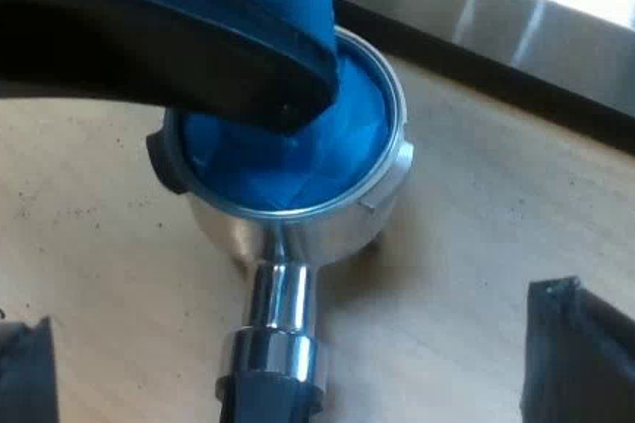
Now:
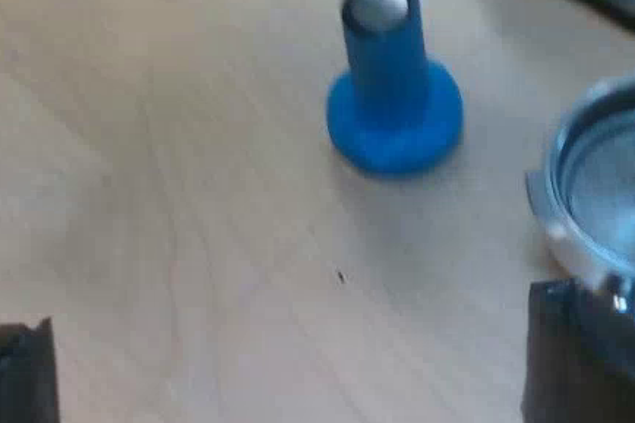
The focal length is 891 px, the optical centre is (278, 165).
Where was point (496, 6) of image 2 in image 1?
hidden
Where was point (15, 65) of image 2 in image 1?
out of view
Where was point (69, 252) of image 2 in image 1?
out of view
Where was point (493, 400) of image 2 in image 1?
out of view
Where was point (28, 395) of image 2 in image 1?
on the gripper
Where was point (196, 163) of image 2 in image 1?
out of view
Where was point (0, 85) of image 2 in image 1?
out of view
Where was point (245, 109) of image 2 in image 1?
out of view
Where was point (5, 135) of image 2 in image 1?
out of view
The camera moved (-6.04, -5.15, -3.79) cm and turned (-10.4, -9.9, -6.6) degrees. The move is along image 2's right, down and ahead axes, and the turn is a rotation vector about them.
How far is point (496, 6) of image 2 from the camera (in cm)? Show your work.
Match in image 1: hidden, so can't triangulate
Depth ≈ 36.0 cm
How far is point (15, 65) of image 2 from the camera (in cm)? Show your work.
Match in image 1: out of view, so can't triangulate
Depth ≈ 39.2 cm
